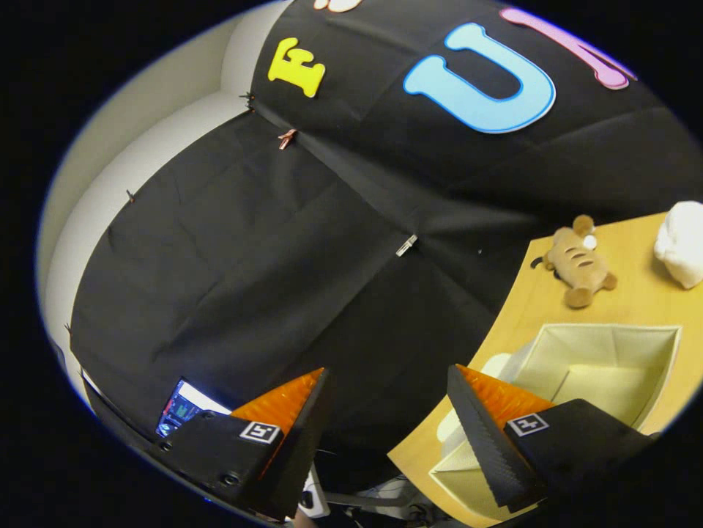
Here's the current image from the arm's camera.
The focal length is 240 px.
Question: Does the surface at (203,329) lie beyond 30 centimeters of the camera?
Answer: Yes.

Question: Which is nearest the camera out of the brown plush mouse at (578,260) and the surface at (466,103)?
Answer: brown plush mouse at (578,260)

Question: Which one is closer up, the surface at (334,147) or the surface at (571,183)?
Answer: surface at (571,183)

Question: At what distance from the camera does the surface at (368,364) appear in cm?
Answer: 78.0

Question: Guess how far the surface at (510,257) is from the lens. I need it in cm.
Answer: 76.0

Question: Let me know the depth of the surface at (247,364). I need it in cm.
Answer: 69.8

